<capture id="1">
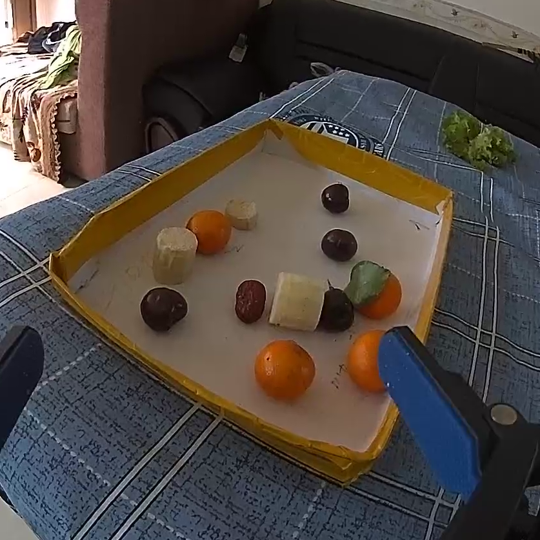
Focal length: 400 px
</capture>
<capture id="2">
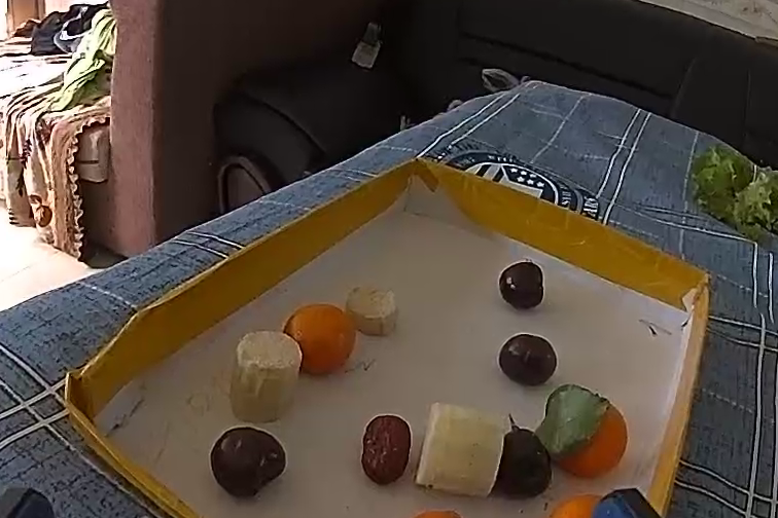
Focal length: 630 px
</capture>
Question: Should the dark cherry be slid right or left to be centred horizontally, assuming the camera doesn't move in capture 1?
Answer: right

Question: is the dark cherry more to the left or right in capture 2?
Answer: left

